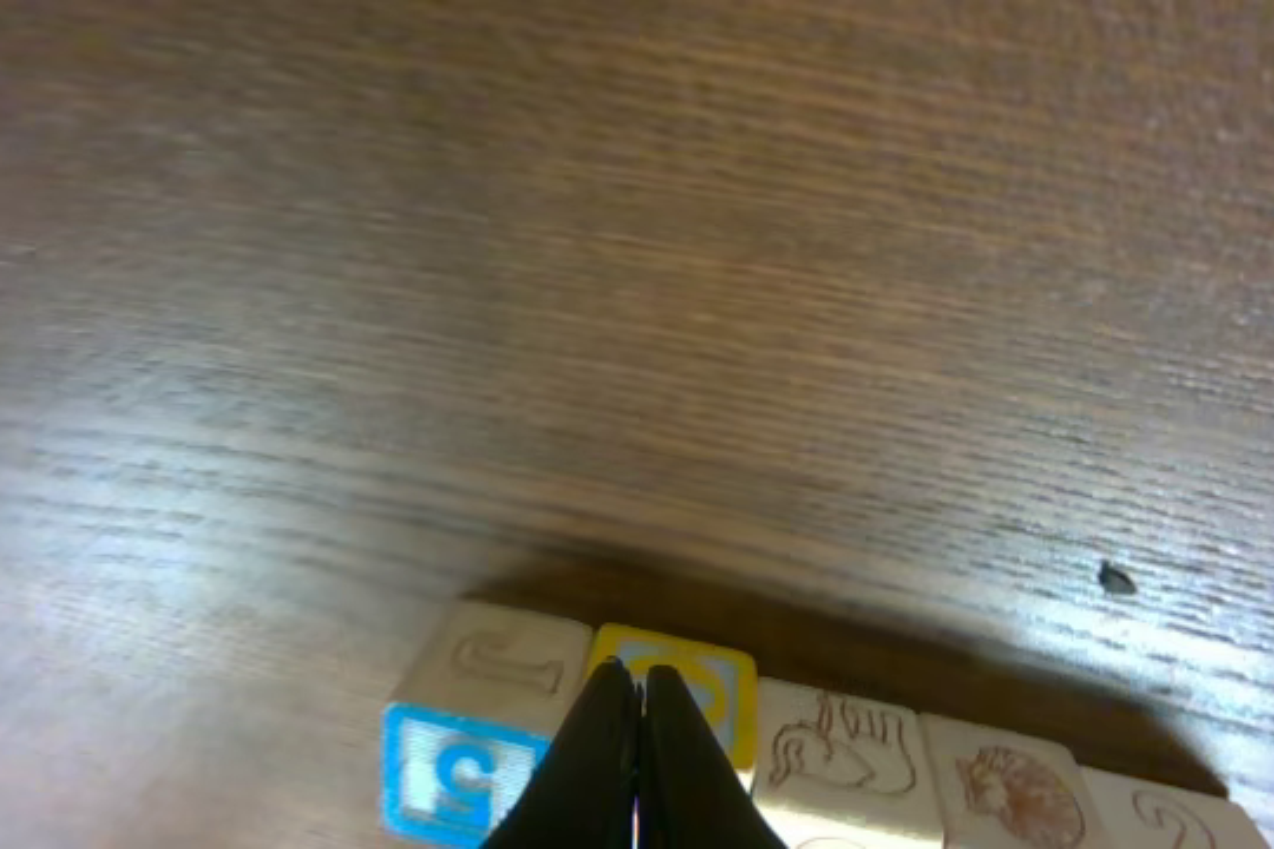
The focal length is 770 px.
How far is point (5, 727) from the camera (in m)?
0.19
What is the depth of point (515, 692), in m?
0.13
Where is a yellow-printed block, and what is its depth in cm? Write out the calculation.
Position in the image: (716, 668)
Opposite edges: (608, 625), (754, 720)
Span in the image = √((754 − 608)² + (720 − 625)²) = 174 px
Real span ≈ 3.2 cm
Distance from the camera = focal length × real span ÷ span in the image = 770 × 3.2 ÷ 174 = 14.2 cm
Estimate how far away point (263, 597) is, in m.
0.16
